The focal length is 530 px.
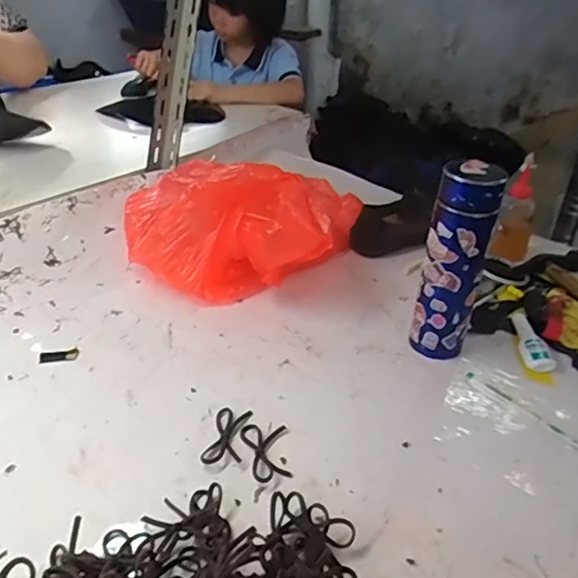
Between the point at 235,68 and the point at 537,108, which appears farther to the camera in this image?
the point at 537,108

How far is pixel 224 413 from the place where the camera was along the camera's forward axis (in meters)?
0.537

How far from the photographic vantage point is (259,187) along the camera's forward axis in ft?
2.189

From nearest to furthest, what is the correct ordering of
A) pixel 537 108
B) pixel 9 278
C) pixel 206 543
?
pixel 206 543
pixel 9 278
pixel 537 108

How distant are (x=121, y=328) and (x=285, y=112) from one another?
2.102 feet

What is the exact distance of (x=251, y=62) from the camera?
1.241 m

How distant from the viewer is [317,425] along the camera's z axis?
538 millimetres

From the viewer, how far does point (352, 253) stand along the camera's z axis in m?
0.822

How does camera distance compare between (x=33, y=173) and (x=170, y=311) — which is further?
(x=33, y=173)

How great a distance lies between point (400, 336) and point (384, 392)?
98mm

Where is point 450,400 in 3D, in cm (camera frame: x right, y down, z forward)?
(17.1, 11.8, 56.4)

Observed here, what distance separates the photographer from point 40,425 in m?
0.521

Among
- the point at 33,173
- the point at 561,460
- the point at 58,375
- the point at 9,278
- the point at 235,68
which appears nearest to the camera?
the point at 561,460

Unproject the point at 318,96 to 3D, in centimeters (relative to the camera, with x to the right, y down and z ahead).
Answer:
(15.4, -99.1, 275.1)

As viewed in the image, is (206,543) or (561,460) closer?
(206,543)

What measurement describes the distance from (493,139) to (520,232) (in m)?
1.791

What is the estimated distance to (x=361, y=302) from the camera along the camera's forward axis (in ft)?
2.362

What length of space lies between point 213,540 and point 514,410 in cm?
33.3

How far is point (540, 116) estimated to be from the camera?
90.63 inches

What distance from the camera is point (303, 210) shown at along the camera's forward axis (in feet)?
2.101

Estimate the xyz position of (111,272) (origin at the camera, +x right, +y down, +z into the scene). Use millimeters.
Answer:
(-248, -24, 745)

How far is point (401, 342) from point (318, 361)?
106 mm

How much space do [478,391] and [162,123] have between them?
0.595 meters
